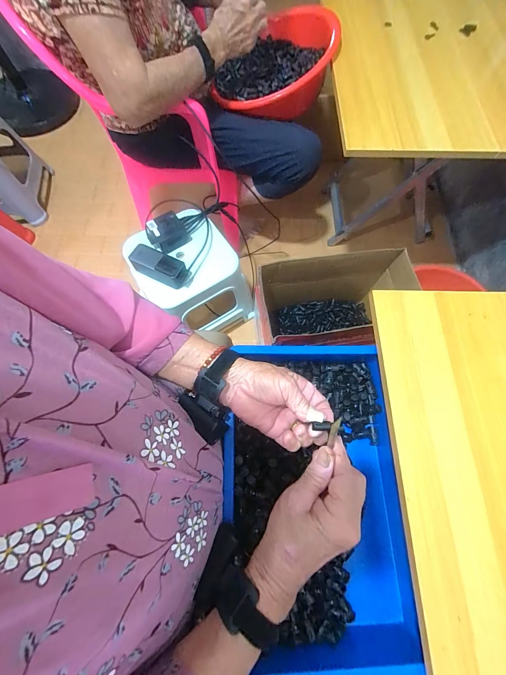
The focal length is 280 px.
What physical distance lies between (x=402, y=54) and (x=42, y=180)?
1365 millimetres

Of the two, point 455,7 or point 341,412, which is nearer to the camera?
point 341,412

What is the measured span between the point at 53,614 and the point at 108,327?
0.716ft

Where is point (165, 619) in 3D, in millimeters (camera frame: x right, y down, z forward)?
(-77, 248, 246)

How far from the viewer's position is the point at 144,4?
0.52 m

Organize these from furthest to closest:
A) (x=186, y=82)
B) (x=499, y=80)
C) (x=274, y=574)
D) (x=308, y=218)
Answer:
(x=308, y=218) → (x=499, y=80) → (x=186, y=82) → (x=274, y=574)

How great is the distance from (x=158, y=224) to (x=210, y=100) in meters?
0.33

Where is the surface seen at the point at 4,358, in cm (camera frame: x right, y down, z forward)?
(-16.2, 1.4, 18.2)

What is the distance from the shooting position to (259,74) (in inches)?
28.22

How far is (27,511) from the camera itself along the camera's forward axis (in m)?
0.17

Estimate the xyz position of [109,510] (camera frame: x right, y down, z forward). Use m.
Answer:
(-0.108, 0.130, 0.210)

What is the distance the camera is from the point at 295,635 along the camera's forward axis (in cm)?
31.8

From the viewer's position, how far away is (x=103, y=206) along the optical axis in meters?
1.15

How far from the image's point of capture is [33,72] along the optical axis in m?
1.26

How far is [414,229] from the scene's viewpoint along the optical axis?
1.08 metres

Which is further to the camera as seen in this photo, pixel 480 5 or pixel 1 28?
pixel 1 28

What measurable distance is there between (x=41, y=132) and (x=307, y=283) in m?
1.57

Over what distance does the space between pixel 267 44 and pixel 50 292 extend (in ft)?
3.06

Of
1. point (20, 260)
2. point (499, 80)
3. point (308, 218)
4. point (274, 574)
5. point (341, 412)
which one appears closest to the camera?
point (20, 260)

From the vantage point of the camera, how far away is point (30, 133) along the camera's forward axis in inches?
53.16

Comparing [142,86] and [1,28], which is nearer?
[142,86]

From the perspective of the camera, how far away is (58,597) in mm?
168

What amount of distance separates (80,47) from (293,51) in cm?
55.8
